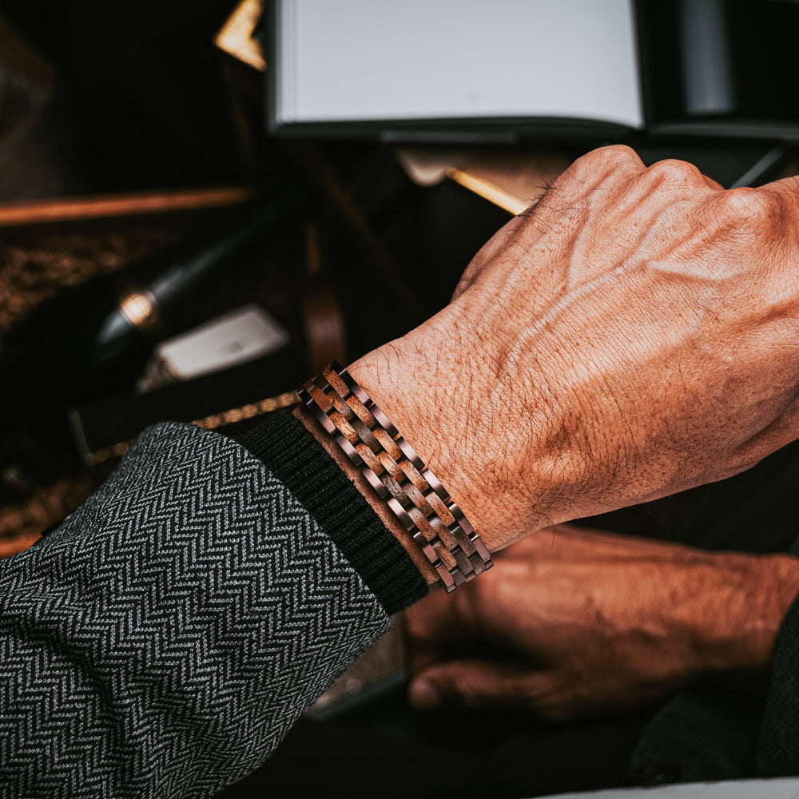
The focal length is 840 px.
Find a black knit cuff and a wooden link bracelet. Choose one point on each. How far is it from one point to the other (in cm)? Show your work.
Black knit cuff: pixel (336, 509), depth ≈ 21.2 cm
Wooden link bracelet: pixel (396, 475), depth ≈ 21.9 cm
Offset across the image ≈ 1.7 cm
Depth offset = 21.9 - 21.2 = 0.7 cm
Straight-line distance = √(offset across the image² + depth offset²) = √(1.7² + 0.7²) = 1.8 cm
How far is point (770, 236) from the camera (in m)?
0.230
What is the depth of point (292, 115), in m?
0.305
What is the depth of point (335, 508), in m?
0.212
